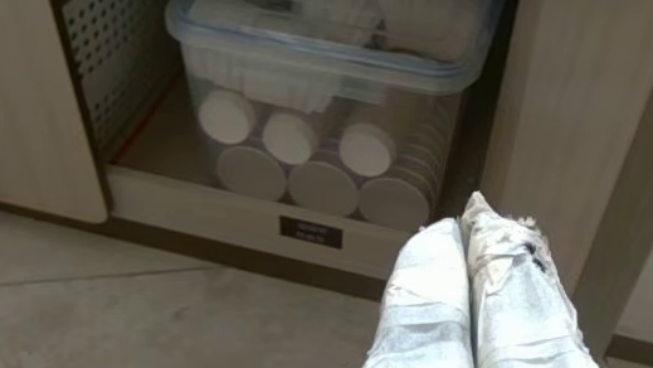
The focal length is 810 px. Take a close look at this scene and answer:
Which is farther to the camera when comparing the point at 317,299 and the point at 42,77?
the point at 317,299

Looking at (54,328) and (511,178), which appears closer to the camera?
(511,178)

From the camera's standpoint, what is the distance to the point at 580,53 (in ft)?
2.15

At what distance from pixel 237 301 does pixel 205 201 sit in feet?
0.40

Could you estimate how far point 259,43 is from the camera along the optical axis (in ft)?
2.57

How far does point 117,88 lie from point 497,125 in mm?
462

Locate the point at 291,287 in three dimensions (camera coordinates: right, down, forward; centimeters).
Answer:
(-4.1, 12.5, 96.2)

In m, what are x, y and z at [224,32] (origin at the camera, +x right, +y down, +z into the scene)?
(-0.093, -0.139, 0.791)

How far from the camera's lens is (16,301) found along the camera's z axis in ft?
3.08

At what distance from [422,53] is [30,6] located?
0.38 meters

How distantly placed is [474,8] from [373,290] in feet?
1.09

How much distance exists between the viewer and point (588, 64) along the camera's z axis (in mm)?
658

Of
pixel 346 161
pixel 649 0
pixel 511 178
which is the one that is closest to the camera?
pixel 649 0

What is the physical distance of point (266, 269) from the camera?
3.193 feet

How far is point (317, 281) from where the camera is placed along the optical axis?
962 mm

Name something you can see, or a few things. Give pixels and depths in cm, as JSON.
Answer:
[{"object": "perforated basket", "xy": [125, 18], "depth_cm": 95.7}]

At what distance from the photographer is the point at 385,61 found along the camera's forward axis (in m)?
0.75

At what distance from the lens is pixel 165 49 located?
1.07 m
